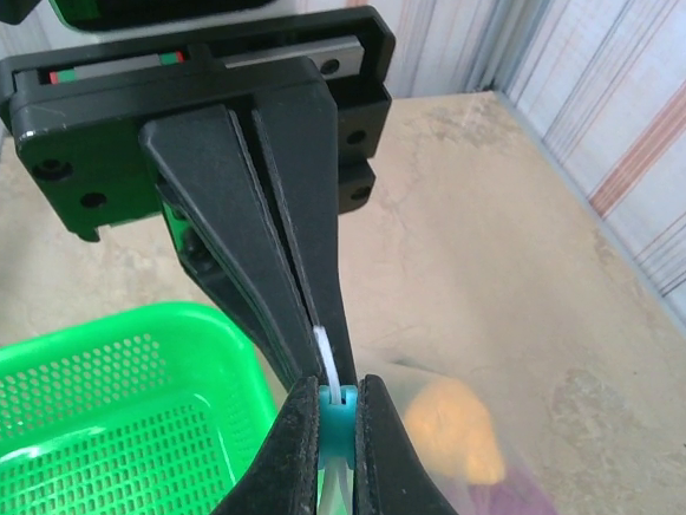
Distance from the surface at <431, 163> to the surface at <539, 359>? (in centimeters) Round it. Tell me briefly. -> approx 29 centimetres
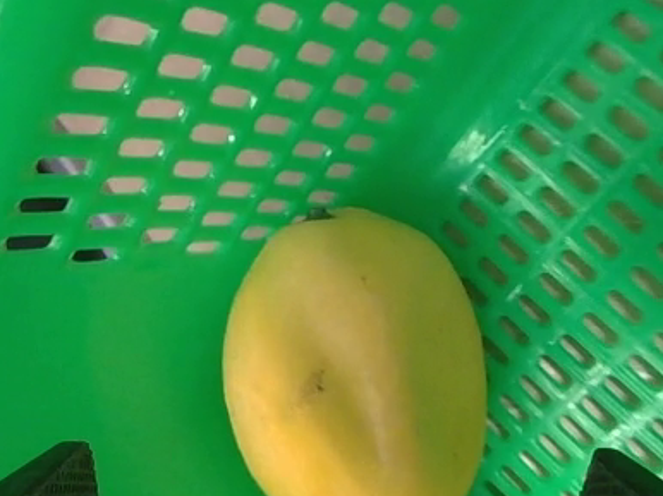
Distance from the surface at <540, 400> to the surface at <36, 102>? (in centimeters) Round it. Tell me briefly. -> approx 11 centimetres
